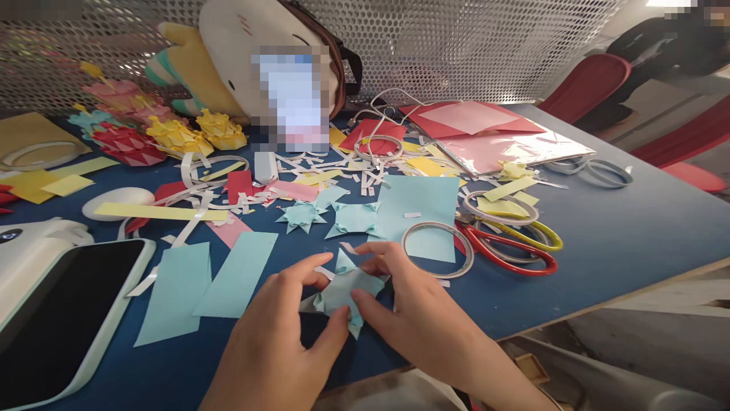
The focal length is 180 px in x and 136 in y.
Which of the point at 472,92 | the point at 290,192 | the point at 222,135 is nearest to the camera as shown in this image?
the point at 290,192

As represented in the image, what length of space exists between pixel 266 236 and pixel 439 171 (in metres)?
0.293

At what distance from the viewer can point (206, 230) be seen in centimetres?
21.9

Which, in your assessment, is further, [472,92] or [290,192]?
[472,92]

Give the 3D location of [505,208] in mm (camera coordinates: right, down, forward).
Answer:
(211, 5, 265)

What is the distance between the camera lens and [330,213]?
0.243m

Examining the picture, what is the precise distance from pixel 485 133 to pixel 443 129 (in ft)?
0.301

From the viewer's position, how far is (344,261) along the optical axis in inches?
6.49

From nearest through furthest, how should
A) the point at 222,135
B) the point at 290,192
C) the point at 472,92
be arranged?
the point at 290,192, the point at 222,135, the point at 472,92

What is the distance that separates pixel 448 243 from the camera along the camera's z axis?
0.222 m

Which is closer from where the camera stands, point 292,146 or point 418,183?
point 418,183

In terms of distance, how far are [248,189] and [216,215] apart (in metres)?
0.060

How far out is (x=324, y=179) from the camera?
27.9 centimetres

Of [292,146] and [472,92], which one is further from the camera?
[472,92]

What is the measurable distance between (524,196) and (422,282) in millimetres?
280

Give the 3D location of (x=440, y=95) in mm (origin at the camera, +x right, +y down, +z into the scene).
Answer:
(203, -381, 466)

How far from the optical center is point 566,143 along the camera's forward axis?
1.250ft

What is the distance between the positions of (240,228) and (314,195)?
107mm

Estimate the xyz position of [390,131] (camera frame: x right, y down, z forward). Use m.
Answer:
(0.058, -0.207, 0.377)

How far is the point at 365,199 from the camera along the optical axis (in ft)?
0.867

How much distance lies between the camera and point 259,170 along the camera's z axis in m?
0.266

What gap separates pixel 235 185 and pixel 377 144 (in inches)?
10.16

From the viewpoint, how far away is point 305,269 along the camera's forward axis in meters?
0.121
